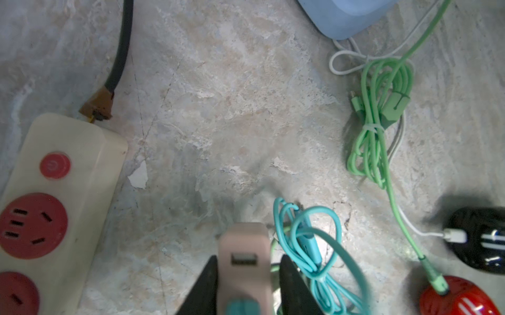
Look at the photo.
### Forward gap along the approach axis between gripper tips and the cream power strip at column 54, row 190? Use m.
0.029 m

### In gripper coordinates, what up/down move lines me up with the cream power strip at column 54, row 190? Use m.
0.022 m up

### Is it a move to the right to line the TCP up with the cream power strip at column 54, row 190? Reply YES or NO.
NO

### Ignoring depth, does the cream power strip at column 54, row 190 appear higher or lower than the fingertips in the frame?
higher

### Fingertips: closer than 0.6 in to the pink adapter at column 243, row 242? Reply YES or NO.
NO

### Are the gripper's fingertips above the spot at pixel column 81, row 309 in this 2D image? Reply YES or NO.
YES

